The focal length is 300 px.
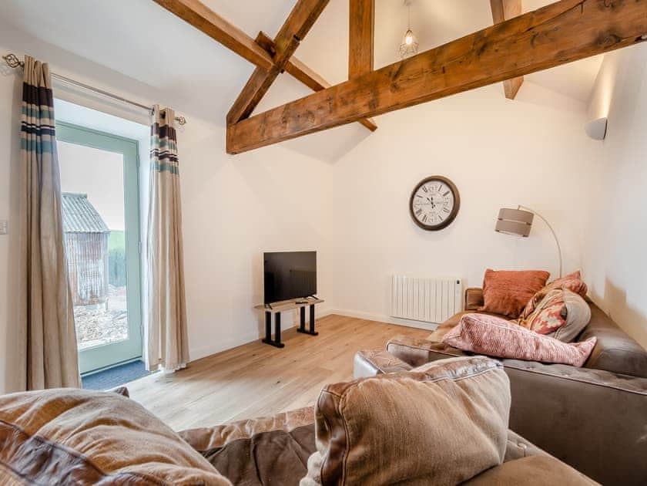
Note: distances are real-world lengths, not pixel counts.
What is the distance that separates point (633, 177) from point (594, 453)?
65.9 inches

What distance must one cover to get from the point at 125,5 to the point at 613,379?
11.4ft

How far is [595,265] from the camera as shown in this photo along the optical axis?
8.71 feet

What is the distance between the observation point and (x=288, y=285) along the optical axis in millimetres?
3713

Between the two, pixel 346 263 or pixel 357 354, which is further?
pixel 346 263

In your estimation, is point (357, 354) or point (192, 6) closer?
point (357, 354)

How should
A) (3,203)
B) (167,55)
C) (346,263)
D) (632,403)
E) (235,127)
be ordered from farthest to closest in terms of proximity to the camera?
(346,263), (235,127), (167,55), (3,203), (632,403)

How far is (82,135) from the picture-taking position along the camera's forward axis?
258cm

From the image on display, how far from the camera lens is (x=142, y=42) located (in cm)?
234

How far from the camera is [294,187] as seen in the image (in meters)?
4.26

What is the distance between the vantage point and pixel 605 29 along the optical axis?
1.48m

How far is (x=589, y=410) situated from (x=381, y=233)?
11.3 ft

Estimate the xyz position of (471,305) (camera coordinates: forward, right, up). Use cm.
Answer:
(322, 160, -68)

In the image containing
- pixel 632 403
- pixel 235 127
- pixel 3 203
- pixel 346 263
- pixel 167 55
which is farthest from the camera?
pixel 346 263

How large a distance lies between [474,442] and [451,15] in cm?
377

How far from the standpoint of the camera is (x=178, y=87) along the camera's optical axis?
2.76 m

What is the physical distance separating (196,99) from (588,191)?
415 cm

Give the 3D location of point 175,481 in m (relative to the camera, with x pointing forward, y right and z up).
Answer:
(0.35, -0.17, -0.28)

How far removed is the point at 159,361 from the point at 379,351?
2214 millimetres

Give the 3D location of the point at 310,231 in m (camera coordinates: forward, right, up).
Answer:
(4.58, -0.20, 0.17)

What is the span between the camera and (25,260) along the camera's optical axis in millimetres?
1916

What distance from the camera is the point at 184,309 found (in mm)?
2764

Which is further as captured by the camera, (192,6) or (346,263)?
(346,263)
